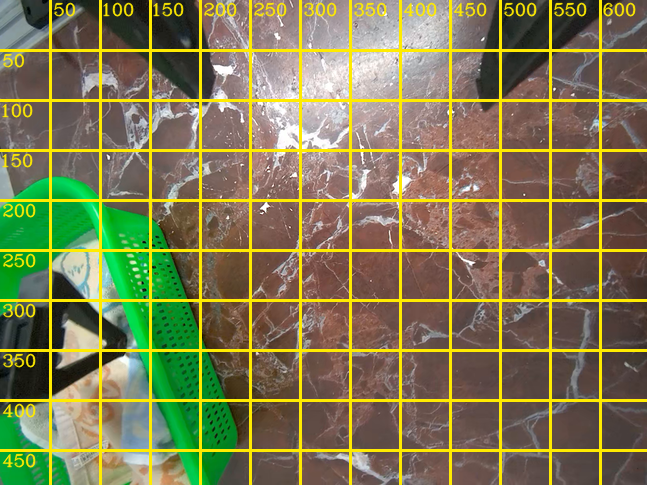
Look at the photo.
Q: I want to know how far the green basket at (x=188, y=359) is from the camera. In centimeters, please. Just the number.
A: 31.8
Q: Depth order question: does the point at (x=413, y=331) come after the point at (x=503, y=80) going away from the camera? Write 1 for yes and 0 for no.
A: 1
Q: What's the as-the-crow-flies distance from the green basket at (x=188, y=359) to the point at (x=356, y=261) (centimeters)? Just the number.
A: 21.3
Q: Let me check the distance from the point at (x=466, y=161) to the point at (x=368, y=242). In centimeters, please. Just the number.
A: 12.1
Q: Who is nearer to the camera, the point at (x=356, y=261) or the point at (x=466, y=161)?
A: point at (x=466, y=161)
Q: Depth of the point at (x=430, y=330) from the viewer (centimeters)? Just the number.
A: 27.4
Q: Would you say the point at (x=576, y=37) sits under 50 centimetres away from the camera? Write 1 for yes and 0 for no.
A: 1
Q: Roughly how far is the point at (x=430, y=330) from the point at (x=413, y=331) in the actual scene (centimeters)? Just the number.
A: 1.8
